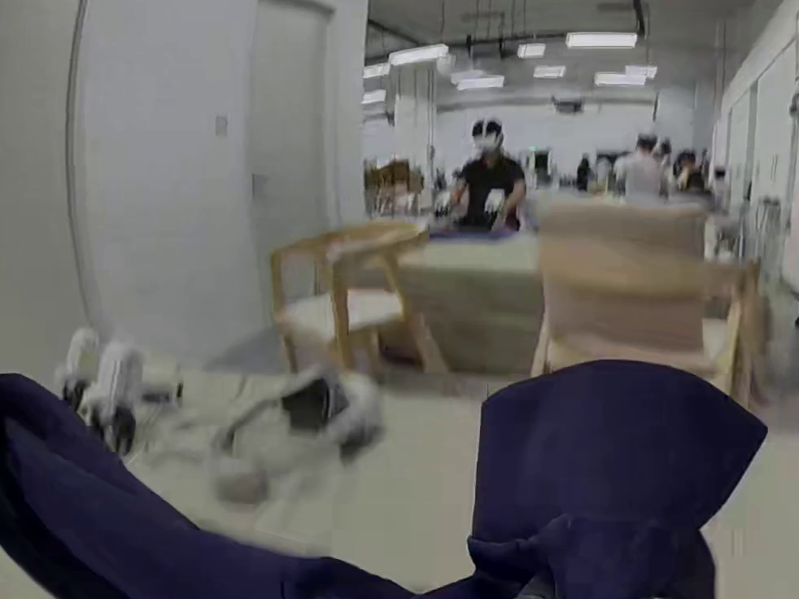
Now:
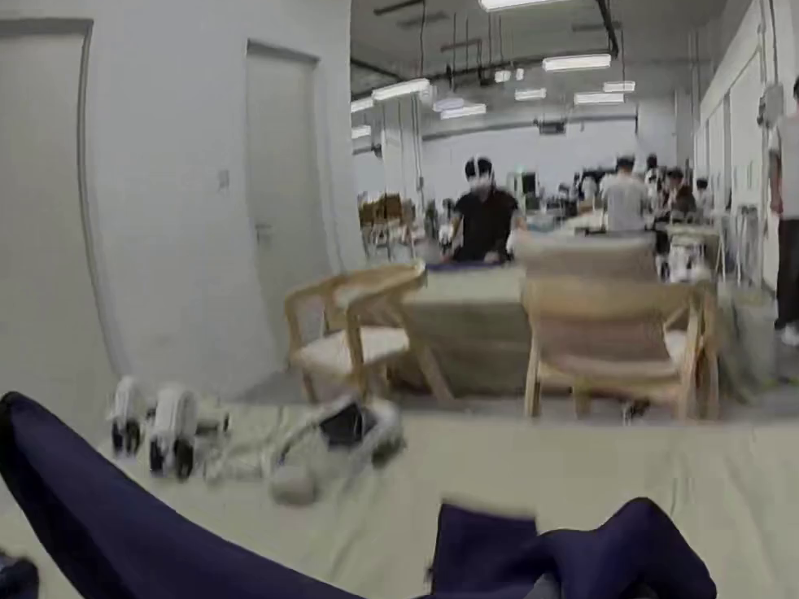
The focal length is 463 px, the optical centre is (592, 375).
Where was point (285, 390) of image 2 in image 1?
[264, 353]
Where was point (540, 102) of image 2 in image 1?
[559, 80]
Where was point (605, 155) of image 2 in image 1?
[622, 137]
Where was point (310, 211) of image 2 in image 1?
[312, 167]
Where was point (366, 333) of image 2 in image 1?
[354, 296]
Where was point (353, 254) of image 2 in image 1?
[353, 212]
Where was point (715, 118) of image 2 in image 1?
[739, 108]
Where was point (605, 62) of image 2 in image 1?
[630, 42]
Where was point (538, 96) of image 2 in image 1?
[557, 74]
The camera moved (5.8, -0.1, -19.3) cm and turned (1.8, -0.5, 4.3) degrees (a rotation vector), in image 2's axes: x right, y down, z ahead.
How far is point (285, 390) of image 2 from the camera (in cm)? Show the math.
Same point in image 1: (264, 353)
Lens distortion: too large to triangulate
Depth by eye ≈ 240.1 cm
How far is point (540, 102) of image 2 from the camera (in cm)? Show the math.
Same point in image 1: (559, 80)
Lens distortion: too large to triangulate
Depth by eye ≈ 660.6 cm
